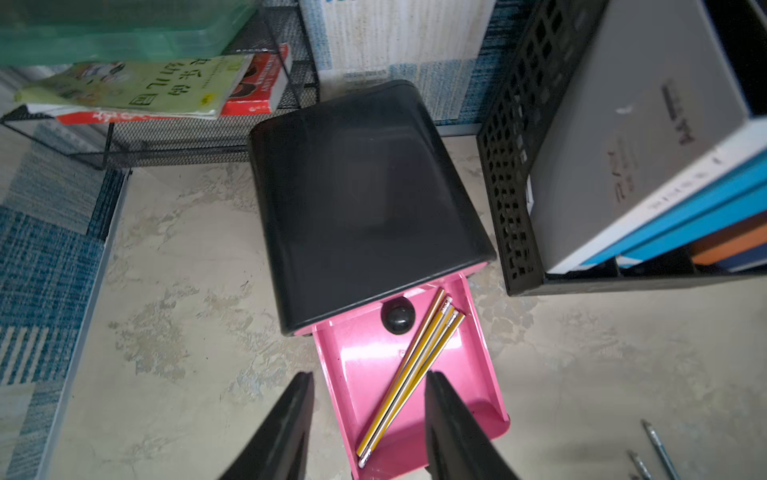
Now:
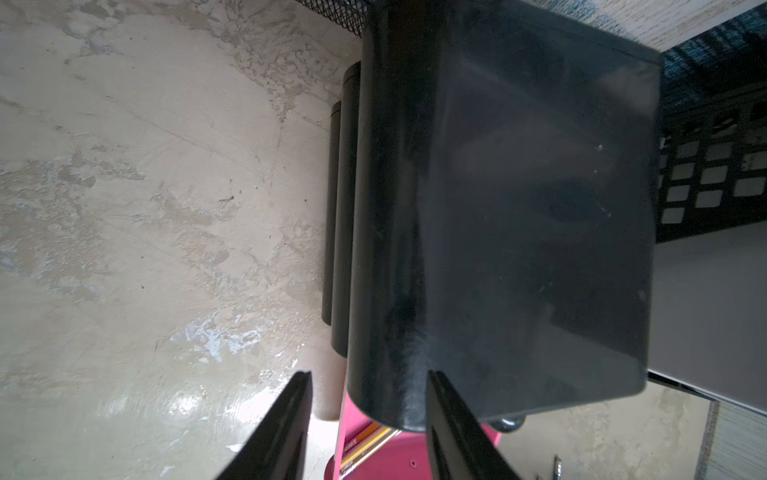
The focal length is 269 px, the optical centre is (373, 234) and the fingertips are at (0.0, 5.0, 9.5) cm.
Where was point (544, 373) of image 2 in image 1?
[403, 269]
